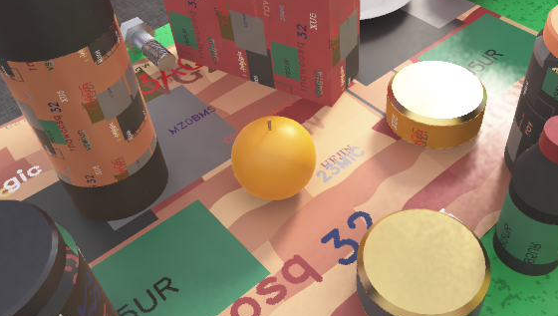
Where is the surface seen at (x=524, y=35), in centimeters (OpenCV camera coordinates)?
(26.0, -13.0, 55.4)

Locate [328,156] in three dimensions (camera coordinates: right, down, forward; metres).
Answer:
(0.042, -0.002, 0.461)

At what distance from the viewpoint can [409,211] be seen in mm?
370

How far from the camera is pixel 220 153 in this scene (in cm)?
47.5

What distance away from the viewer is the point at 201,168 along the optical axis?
0.464 m

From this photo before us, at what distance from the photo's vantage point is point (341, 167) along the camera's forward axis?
450 millimetres

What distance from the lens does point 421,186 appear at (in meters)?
0.428

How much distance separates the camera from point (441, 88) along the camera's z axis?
1.492ft

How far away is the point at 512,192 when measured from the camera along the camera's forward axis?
0.338 meters

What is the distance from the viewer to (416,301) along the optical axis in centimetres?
32.5

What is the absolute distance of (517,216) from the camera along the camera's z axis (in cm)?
33.9
